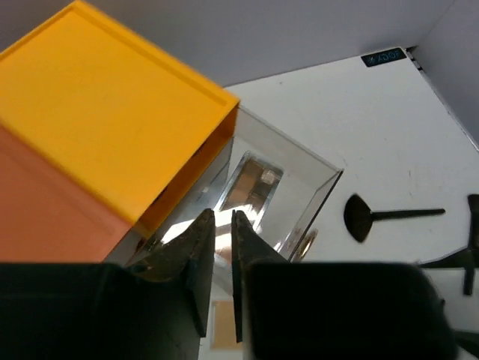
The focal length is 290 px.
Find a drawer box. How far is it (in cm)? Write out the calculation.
Position in the image: (132, 124)
Edge pixels: (24, 37), (199, 175)
Apparent span = sqrt((199 - 24)^2 + (175 - 37)^2) = 223 px
Physical span ≈ 23.5 cm
Distance = focal length * physical span / apparent span = 290 * 23.5 / 223 = 30.6 cm
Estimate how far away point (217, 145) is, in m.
0.318
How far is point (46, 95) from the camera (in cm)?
28.6
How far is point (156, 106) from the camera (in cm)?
28.9
